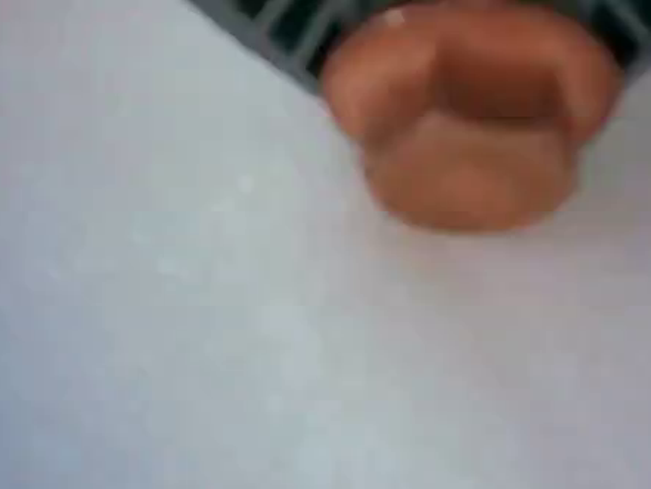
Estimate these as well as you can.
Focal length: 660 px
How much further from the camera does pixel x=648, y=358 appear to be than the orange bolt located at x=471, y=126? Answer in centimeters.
8.1 centimeters
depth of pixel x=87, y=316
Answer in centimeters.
15.2 centimeters
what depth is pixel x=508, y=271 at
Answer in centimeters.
14.4 centimeters
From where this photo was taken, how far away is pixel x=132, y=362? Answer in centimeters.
15.6 centimeters
